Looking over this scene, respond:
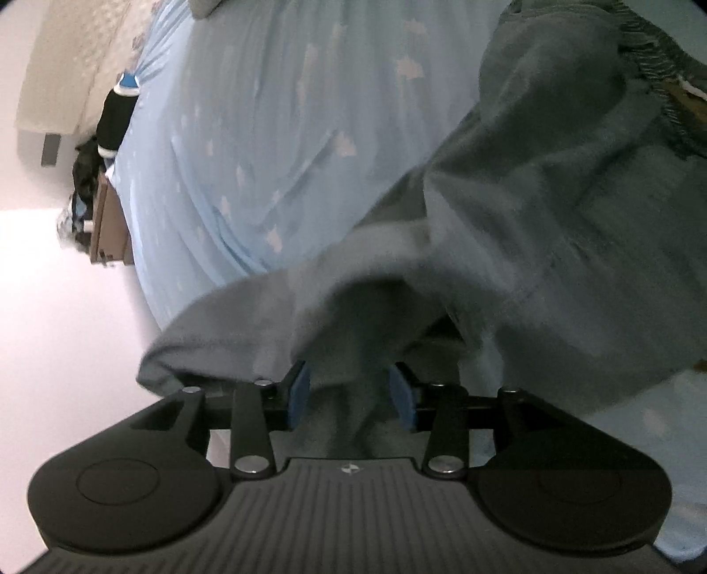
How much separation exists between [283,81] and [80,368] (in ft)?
3.508

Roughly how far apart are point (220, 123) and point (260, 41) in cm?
15.7

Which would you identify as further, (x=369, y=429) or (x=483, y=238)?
(x=369, y=429)

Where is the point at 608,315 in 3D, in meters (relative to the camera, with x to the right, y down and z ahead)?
(0.161, 0.016, 0.159)

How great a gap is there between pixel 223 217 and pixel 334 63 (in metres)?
0.283

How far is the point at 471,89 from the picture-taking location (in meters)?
0.243

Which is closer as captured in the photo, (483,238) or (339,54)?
(483,238)

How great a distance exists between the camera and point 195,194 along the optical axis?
1.726 feet

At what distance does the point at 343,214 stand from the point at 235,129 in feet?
0.878

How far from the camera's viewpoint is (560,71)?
0.414ft

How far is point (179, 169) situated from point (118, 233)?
32.82 inches

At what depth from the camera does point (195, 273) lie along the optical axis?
0.540 metres

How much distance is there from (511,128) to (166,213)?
67.3 centimetres

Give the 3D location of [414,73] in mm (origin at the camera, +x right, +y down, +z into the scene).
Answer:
(62, -217, 272)

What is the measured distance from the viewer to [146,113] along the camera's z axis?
0.710m

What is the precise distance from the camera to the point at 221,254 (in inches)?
18.96

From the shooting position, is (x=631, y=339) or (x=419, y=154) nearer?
(x=631, y=339)

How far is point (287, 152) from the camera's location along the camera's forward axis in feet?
1.254

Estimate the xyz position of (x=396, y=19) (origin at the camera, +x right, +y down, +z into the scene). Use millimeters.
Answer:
(48, -301, 269)

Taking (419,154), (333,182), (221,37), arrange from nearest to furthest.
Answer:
(419,154) → (333,182) → (221,37)

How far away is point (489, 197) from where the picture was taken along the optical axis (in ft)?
0.546

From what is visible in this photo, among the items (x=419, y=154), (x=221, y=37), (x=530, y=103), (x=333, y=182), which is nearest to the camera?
(x=530, y=103)

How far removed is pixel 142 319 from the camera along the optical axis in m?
1.104
